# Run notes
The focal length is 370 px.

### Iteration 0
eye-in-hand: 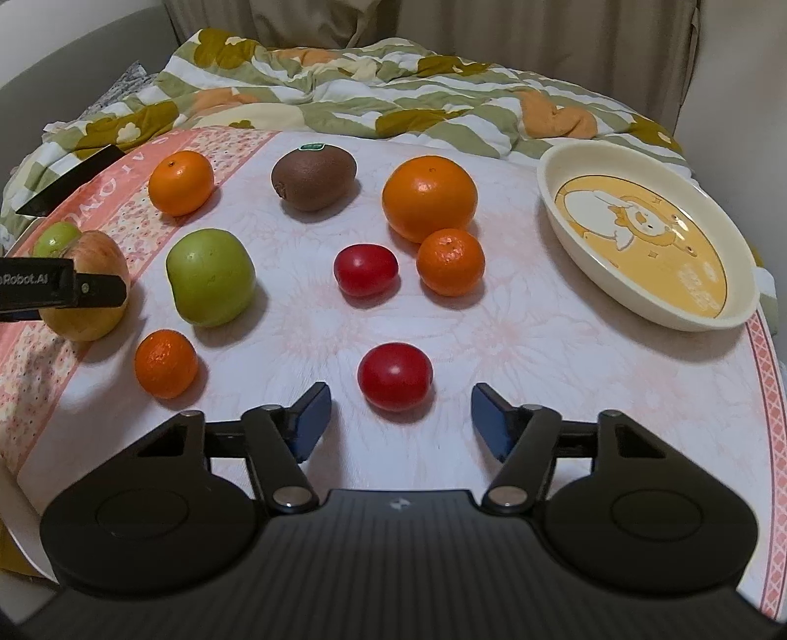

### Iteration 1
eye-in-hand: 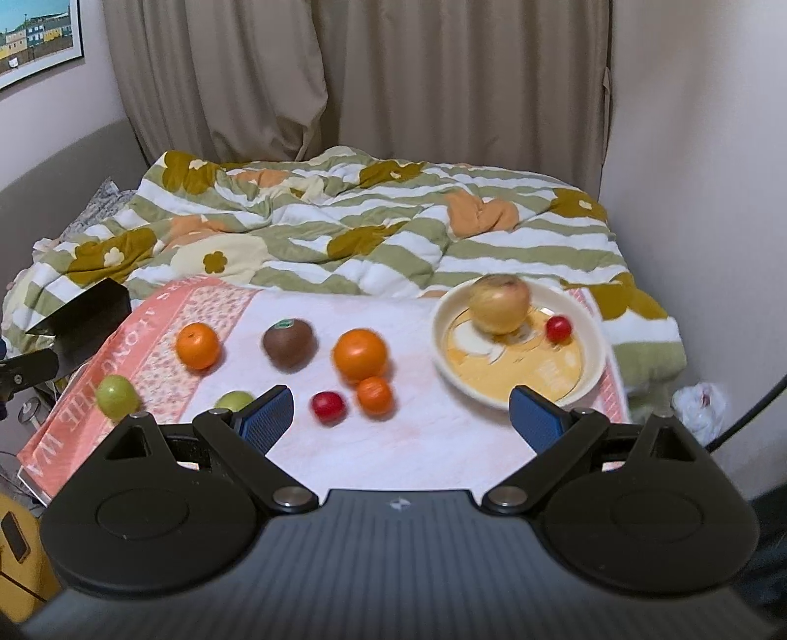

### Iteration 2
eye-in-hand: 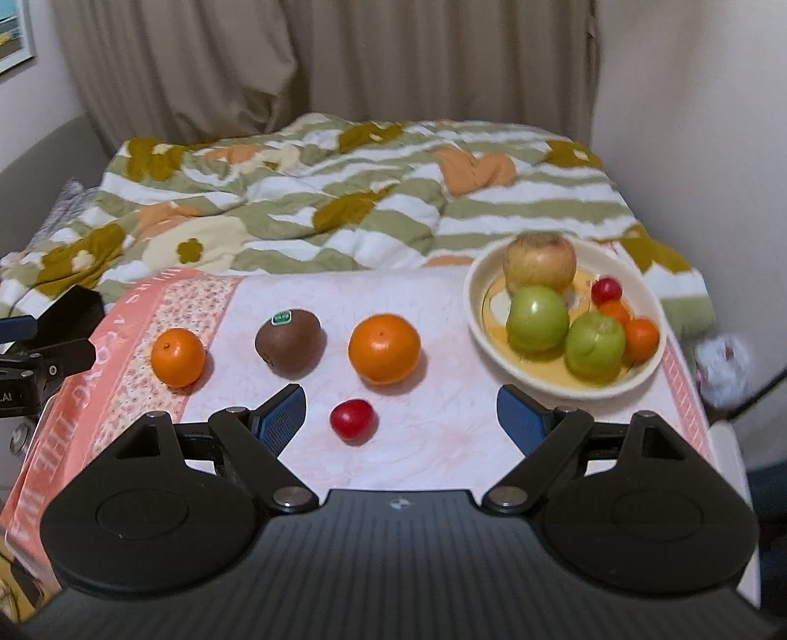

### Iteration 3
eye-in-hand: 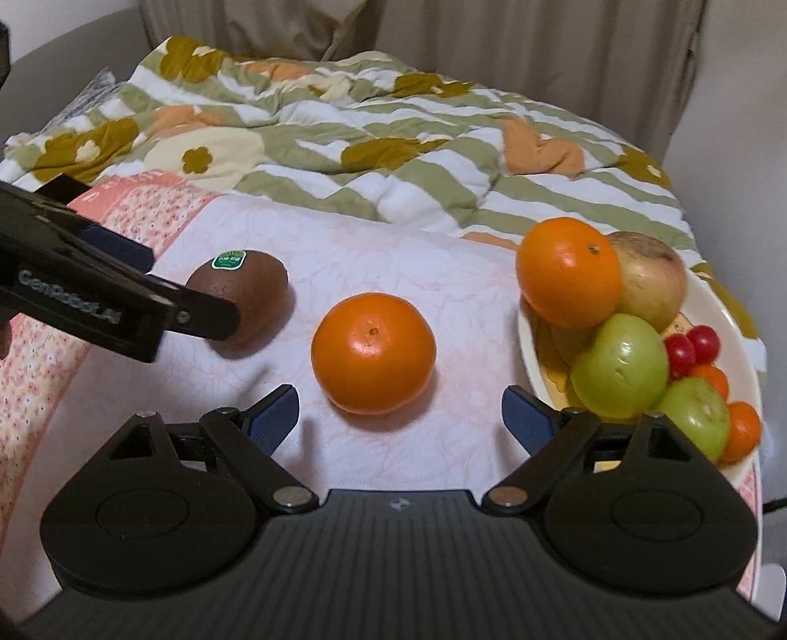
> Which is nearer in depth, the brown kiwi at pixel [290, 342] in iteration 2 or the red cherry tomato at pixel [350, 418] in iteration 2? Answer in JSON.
{"value": "red cherry tomato"}
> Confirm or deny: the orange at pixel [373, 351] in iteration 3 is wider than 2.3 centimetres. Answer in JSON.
{"value": true}
